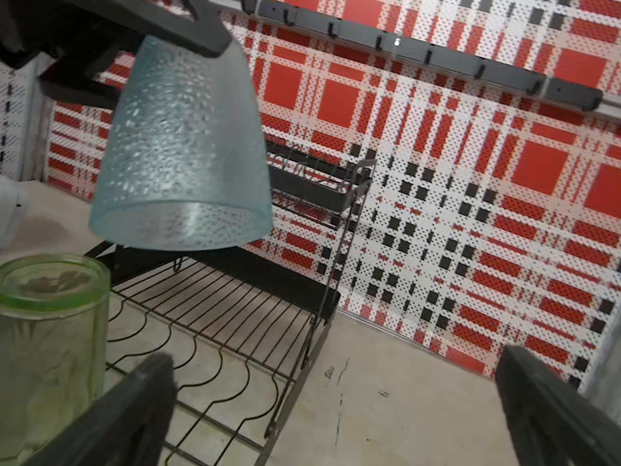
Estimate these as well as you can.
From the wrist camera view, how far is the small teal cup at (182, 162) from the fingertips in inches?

3.6

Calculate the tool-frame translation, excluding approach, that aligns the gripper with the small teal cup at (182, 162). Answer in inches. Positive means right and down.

-2.3, -1.4

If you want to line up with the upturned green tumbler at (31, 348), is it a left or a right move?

left

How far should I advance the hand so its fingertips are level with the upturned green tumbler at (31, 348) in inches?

2.7

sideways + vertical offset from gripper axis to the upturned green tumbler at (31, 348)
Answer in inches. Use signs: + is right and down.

-6.7, 2.9

